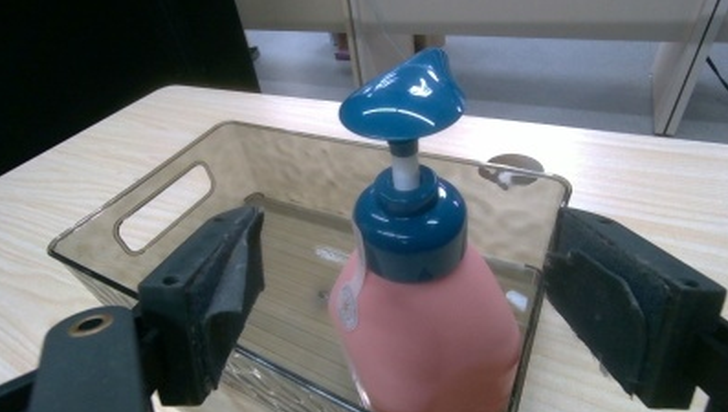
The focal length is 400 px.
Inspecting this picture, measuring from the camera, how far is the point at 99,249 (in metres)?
0.26

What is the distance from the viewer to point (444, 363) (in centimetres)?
13.3

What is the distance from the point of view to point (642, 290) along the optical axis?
69 millimetres

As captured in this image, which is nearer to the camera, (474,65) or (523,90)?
(523,90)

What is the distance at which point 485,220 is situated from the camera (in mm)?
260

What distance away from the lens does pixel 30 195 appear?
1.412ft

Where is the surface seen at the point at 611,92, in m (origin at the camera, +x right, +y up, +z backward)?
(1.046, 0.481, -1.656)

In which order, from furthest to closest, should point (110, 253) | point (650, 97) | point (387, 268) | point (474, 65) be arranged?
point (474, 65) > point (650, 97) > point (110, 253) > point (387, 268)

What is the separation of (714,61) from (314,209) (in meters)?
2.23

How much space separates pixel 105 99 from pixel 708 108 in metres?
2.08

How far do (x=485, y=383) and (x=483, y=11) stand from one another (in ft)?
4.88

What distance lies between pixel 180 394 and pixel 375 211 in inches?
2.84

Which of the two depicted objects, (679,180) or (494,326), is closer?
(494,326)

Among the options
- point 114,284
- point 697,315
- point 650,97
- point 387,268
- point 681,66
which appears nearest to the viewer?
point 697,315

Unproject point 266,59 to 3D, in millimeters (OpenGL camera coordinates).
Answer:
(-620, 938, -2535)

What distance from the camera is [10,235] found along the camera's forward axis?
0.38m

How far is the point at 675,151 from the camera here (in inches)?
13.18

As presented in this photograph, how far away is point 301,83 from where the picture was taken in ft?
7.17

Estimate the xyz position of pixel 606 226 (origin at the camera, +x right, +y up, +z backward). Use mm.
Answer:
(51, -4, -83)

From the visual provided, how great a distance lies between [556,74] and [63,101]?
190.0cm

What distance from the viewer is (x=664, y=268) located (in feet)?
0.22

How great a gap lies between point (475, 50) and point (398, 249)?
2312 millimetres

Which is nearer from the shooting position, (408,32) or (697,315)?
(697,315)
